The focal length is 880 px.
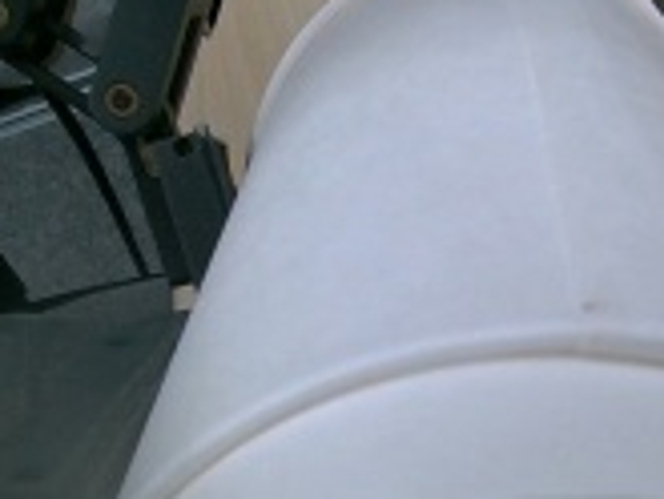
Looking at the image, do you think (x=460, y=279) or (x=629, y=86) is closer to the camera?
(x=460, y=279)

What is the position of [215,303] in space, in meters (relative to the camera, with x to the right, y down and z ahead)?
(-0.010, 0.005, 0.078)

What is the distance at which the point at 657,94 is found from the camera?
3.63 inches

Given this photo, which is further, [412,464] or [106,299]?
[106,299]

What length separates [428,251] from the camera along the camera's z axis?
6.5cm

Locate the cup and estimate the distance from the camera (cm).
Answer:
(521, 331), 5.5 cm

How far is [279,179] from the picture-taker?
8.9 centimetres

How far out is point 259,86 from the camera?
35.3 centimetres

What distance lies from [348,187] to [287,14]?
0.310m

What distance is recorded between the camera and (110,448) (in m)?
0.076

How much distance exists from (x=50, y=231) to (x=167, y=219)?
1360 mm

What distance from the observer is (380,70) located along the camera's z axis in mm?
95

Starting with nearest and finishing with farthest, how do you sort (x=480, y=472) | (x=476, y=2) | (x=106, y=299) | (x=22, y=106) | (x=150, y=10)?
(x=480, y=472), (x=476, y=2), (x=150, y=10), (x=106, y=299), (x=22, y=106)

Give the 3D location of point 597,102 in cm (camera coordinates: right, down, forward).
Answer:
(2.6, -1.4, 8.4)

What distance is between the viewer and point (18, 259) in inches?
56.17

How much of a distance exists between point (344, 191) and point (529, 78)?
0.93 inches

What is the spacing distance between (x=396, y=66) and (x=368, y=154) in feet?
0.056

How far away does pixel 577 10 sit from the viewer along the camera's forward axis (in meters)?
0.105
